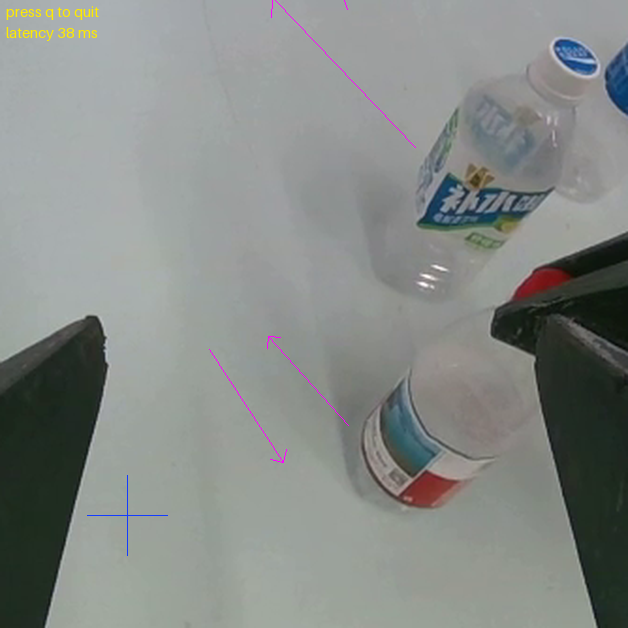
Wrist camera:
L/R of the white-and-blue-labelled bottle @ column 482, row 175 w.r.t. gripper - right
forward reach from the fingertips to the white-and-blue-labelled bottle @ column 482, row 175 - 20 centimetres
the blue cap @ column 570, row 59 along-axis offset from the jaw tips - 22 centimetres
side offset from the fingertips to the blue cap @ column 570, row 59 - right: 12 centimetres
